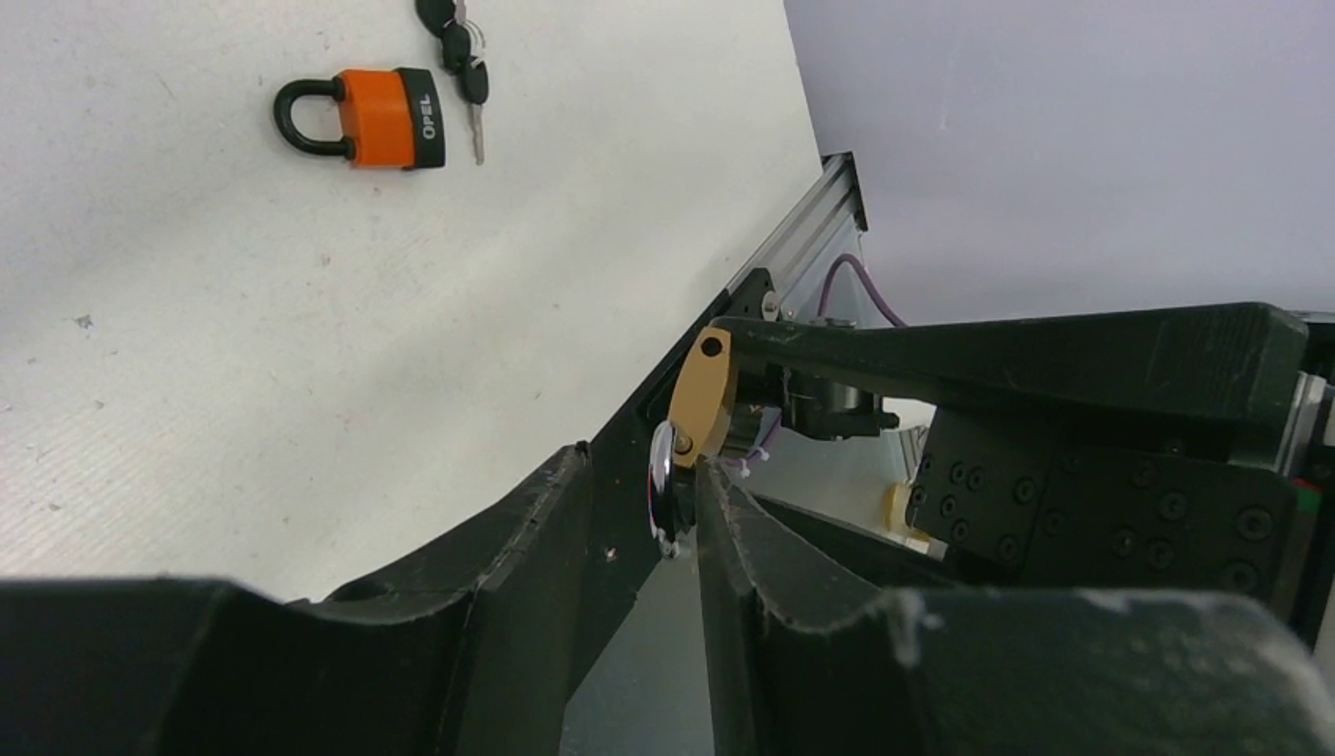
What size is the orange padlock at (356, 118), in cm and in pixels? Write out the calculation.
Physical size ≈ 7.1 cm
Edges: (274, 118), (440, 118)
Apparent size = 440 - 274 = 166 px
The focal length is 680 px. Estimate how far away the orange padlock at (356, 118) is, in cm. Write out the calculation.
Depth = focal length × physical size / apparent size = 680 × 7.1 / 166 = 29.1 cm
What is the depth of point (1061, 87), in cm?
58.1
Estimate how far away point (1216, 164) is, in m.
0.558
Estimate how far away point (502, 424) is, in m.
0.407
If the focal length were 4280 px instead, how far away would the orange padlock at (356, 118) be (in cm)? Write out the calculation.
Depth = focal length × physical size / apparent size = 4280 × 7.1 / 166 = 183.1 cm
